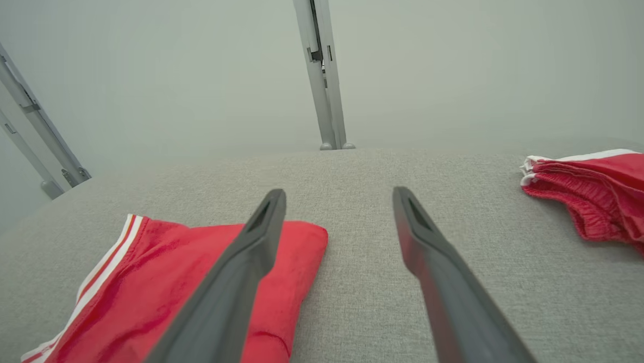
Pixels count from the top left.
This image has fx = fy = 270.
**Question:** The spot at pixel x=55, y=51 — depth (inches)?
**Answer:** 31.1 inches

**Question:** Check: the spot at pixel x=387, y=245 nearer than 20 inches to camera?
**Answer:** yes

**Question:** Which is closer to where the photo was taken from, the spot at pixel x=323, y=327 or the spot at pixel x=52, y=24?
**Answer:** the spot at pixel x=323, y=327

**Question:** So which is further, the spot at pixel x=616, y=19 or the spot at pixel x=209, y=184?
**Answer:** the spot at pixel x=616, y=19

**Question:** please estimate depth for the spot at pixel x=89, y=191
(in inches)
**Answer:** 19.9 inches

